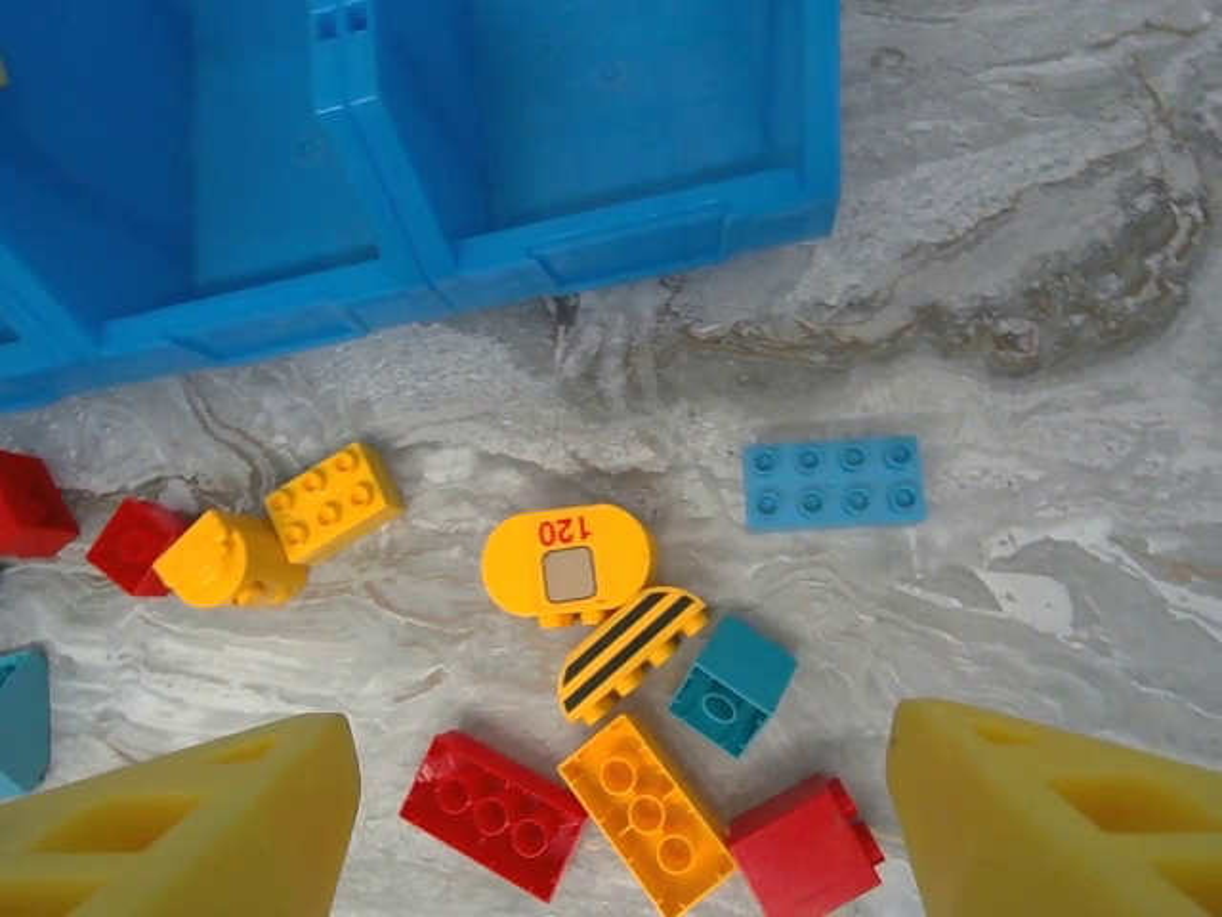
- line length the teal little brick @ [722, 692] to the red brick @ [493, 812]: 95mm
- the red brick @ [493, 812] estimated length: 64mm
